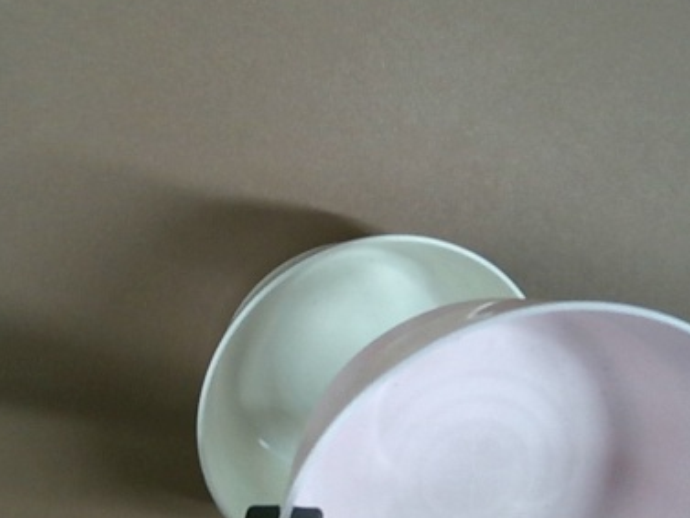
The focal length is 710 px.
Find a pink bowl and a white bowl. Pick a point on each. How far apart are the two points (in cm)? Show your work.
Pink bowl: pixel (560, 504), depth ≈ 18.9 cm
White bowl: pixel (306, 343), depth ≈ 24.5 cm
Offset in the image plane ≈ 8.0 cm
Depth offset = 24.5 - 18.9 = 5.6 cm
Total distance = sqrt(offset in the image plane^2 + depth offset^2) = sqrt(8.0^2 + 5.6^2) = 9.8 cm
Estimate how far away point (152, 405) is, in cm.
24.9
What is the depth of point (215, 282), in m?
0.24
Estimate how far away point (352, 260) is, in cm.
23.8
